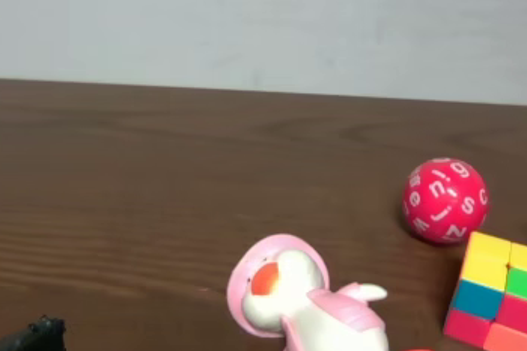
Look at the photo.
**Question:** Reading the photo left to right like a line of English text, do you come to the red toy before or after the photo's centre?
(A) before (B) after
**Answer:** B

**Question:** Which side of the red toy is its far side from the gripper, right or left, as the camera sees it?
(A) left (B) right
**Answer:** B

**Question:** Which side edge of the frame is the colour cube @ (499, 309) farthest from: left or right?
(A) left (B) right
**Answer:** A

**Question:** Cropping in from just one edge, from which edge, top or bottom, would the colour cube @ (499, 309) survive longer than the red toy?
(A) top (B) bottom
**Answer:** A

